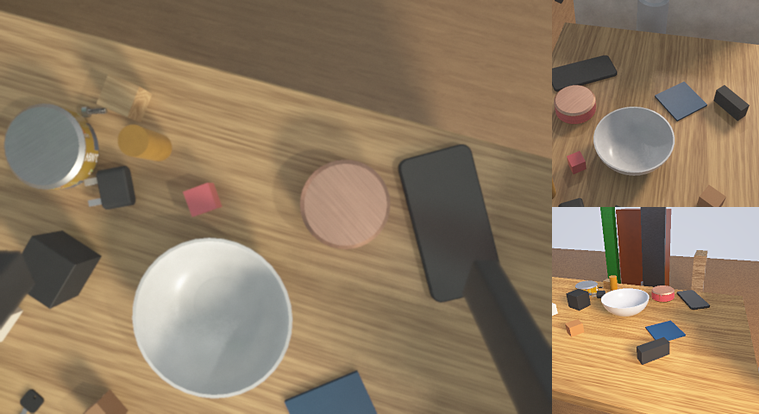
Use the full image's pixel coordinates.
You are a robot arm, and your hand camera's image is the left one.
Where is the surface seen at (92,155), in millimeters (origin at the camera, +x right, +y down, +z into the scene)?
(-188, -53, 423)

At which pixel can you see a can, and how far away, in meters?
[345, 205], 0.388 meters

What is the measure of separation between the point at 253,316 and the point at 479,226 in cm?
24.4

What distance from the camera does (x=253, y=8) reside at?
51.66 inches

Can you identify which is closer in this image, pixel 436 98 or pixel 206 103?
pixel 206 103

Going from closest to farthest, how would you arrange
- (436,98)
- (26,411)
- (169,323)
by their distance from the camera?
(169,323) → (26,411) → (436,98)

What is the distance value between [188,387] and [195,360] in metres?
0.03

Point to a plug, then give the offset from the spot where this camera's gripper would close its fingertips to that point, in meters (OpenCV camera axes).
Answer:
(113, 188), offset (-0.159, -0.033, 0.330)

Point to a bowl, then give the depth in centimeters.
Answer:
(212, 317), 43.4 centimeters

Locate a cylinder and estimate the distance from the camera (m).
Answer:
(144,143), 0.369 m

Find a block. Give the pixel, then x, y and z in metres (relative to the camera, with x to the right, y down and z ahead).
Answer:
[202, 199], at (-0.073, -0.007, 0.406)

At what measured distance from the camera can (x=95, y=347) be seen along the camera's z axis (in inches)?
17.71

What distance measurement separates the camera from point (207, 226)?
17.10 inches

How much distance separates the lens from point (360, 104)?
1302 mm

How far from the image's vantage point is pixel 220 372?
1.358 feet

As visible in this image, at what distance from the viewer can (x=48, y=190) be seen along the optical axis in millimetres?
445

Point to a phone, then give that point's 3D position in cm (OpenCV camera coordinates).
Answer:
(447, 217), at (16.9, 1.1, 40.8)

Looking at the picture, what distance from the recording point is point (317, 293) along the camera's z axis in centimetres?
42.9

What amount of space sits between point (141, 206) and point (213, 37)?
104.2cm

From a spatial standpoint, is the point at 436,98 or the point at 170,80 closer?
the point at 170,80

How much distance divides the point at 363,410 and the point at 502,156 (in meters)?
0.29

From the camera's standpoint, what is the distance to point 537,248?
411 mm

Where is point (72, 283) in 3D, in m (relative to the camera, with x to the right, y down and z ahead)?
(-0.203, 0.076, 0.411)
